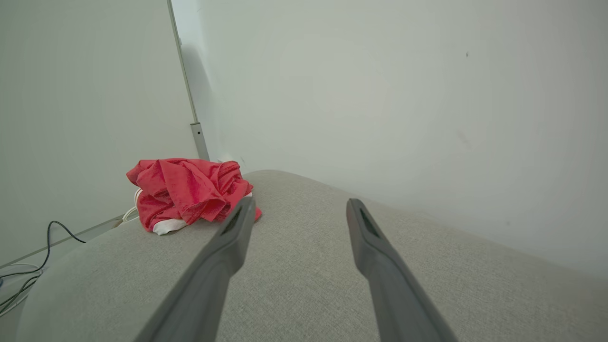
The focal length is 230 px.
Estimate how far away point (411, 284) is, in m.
0.067
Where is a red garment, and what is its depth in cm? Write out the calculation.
Location: (195, 188)
Endpoints: (138, 196), (247, 181)
Size in the image = sqrt((247 - 138)^2 + (196 - 181)^2) = 110 px
Actual size ≈ 17.6 cm
Depth = focal length * actual size / size in the image = 230 * 17.6 / 110 = 36.8 cm
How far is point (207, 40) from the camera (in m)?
1.003
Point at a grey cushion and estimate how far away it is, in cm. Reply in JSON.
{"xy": [507, 297], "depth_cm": 22.4}
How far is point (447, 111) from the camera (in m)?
0.497
